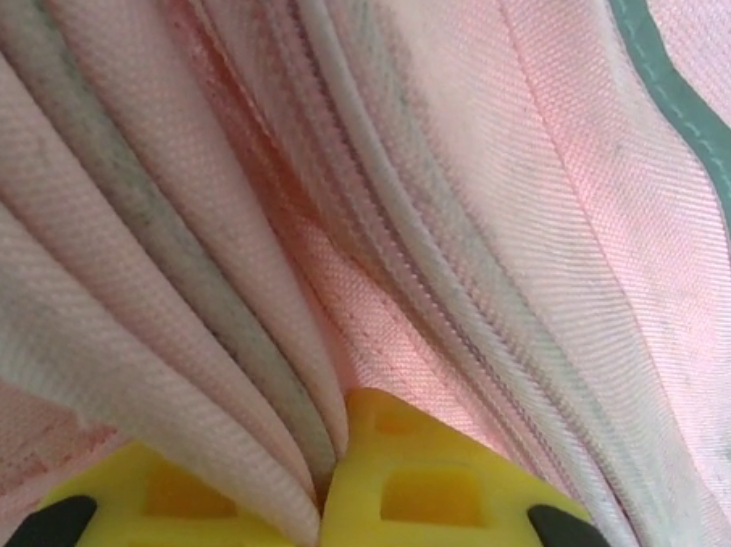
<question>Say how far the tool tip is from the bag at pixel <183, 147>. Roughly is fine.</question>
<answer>5 cm</answer>
